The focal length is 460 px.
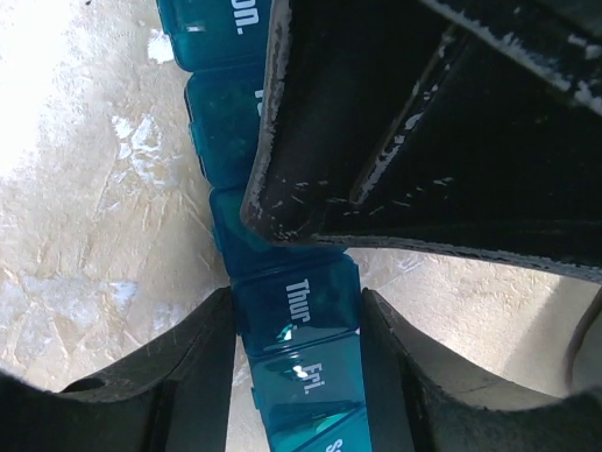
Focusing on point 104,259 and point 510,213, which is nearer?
point 510,213

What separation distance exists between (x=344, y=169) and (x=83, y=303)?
10.4cm

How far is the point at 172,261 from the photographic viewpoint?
0.490 feet

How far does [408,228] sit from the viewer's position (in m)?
0.090

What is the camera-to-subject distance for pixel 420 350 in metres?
0.092

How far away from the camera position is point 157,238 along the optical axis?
14.6cm

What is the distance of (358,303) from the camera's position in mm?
143

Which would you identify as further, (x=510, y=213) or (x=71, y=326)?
(x=71, y=326)

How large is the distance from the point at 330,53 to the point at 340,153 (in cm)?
1.9

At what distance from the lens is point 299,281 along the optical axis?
0.135 meters

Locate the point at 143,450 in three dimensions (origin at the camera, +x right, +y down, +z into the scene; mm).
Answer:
(-21, 29, 59)

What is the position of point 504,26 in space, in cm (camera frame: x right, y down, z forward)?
(2.2, -2.1, 4.9)

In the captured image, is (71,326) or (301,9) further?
(71,326)

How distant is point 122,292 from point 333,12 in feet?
0.379

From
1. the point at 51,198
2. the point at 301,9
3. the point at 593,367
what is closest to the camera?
the point at 301,9

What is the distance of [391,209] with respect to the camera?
0.293 ft

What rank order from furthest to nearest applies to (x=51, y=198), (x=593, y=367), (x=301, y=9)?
1. (x=593, y=367)
2. (x=51, y=198)
3. (x=301, y=9)

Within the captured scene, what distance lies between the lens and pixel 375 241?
96mm

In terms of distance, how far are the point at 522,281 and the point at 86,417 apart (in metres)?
0.183

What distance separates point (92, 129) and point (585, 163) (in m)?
0.122

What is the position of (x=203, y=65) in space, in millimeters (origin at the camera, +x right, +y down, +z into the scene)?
(-24, -39, 113)

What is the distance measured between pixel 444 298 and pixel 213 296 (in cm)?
9.6

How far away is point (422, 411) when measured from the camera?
72mm
